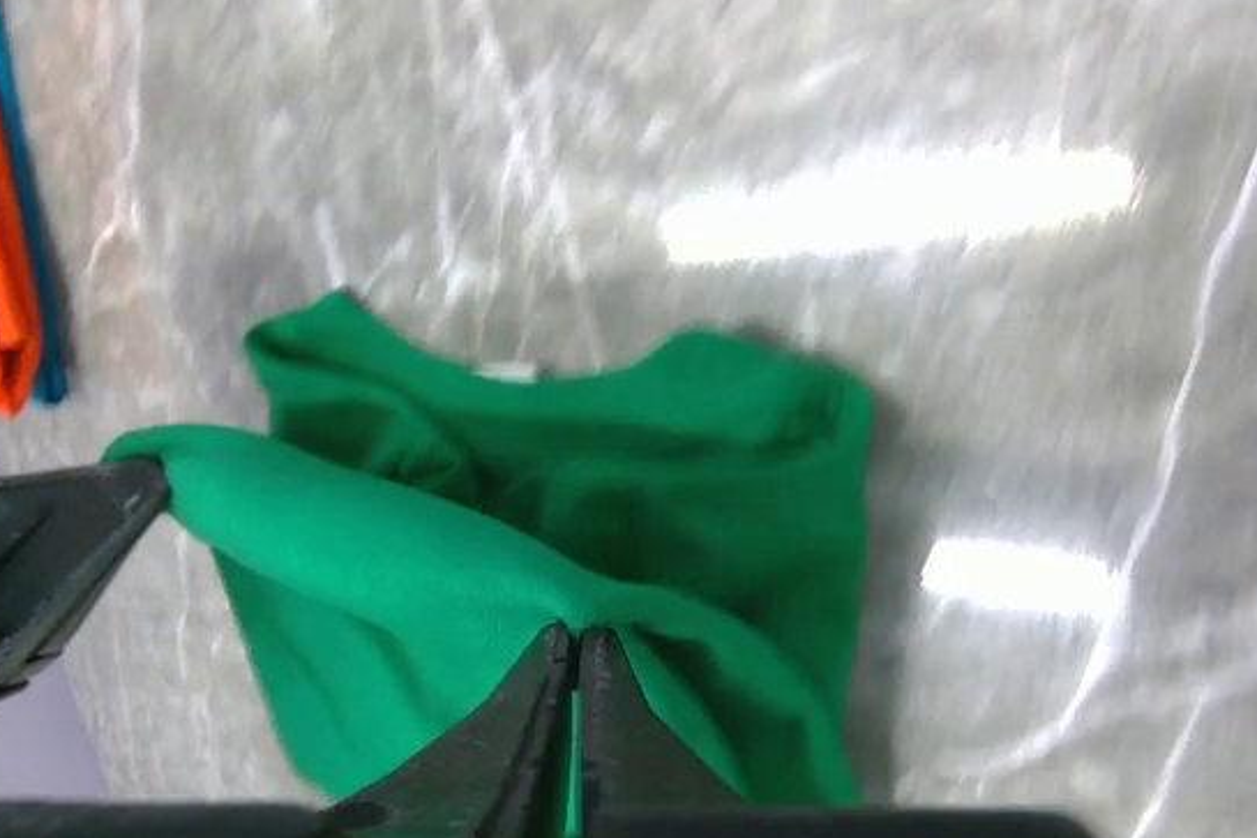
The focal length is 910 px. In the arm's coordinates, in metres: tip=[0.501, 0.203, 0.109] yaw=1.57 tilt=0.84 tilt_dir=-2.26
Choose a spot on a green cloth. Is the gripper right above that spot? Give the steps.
Green cloth: at (739, 490)
Where the gripper would land: (820, 512)
Gap right in the image: about -0.018 m
Gap up in the image: about 0.002 m
Image right, in the arm's axes = (cos(yaw), sin(yaw)) = (cos(1.57), sin(1.57)) = (0.001, 1.000)
Image up, in the arm's axes = (-sin(yaw), cos(yaw)) = (-1.000, 0.001)
Move = gap right * image right + gap up * image up = -0.018 * (0.001, 1.000) + 0.002 * (-1.000, 0.001) = (-0.002, -0.018) m
New position = tip + move = (0.501, 0.203) + (-0.002, -0.018) = (0.499, 0.185) m
Distance to move = sqrt((-0.002)^2 + (-0.018)^2) = 0.018 m
Lined up (within 0.02 m)? 0.018 < 0.02, so yes
